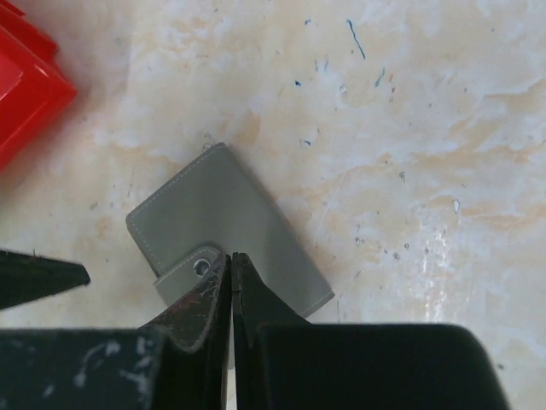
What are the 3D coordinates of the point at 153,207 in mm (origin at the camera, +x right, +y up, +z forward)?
(-68, -2, 204)

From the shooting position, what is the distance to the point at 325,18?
0.209 metres

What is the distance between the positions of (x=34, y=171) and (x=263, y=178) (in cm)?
16.1

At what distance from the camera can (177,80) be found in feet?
0.734

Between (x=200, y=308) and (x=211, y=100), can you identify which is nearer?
(x=200, y=308)

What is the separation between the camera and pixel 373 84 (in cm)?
20.4

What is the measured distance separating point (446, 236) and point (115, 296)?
19.7 cm

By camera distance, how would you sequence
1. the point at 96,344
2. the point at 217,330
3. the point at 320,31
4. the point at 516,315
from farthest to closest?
the point at 320,31 → the point at 516,315 → the point at 217,330 → the point at 96,344

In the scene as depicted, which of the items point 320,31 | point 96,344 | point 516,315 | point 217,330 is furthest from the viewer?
point 320,31

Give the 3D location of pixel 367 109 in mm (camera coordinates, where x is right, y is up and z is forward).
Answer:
(50, 51, 204)

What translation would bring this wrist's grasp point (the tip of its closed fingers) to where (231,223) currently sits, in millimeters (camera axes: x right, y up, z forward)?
(-7, 11, 56)

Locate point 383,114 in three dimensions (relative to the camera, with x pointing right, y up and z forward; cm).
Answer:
(5.9, 4.9, 20.3)

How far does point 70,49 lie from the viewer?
23.8 cm

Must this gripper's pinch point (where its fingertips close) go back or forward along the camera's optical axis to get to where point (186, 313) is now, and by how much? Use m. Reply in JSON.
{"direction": "back", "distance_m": 0.064}

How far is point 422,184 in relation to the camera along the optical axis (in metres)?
0.198

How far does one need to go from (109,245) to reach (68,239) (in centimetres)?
3.2

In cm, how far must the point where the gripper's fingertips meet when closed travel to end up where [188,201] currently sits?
6.8

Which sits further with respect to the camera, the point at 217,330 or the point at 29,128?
the point at 29,128

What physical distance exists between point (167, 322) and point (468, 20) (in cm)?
20.9

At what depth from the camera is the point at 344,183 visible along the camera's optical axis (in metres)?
0.205

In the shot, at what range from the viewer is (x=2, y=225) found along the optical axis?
0.244m

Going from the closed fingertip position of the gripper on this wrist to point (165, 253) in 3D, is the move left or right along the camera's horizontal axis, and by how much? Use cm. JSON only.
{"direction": "left", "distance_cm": 4.4}

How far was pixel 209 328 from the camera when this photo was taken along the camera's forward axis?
73 mm

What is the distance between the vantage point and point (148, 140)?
22.6 cm

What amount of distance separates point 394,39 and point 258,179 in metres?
0.105

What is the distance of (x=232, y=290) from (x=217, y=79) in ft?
0.509

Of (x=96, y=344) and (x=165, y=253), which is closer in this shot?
(x=96, y=344)
